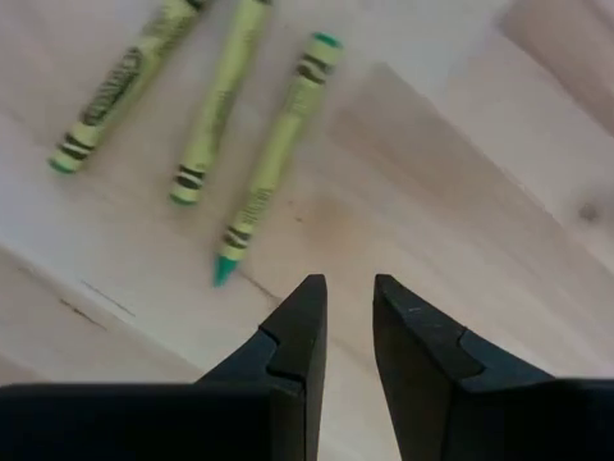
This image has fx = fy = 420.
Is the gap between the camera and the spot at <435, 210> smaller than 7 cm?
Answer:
No.
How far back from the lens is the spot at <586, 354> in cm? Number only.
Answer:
16.5
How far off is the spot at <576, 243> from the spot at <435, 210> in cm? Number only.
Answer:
5.5
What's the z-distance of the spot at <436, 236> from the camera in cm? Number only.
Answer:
14.9
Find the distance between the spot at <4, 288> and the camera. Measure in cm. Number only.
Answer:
15.7
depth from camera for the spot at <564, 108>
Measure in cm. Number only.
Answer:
13.3
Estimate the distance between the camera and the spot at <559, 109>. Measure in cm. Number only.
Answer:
13.3
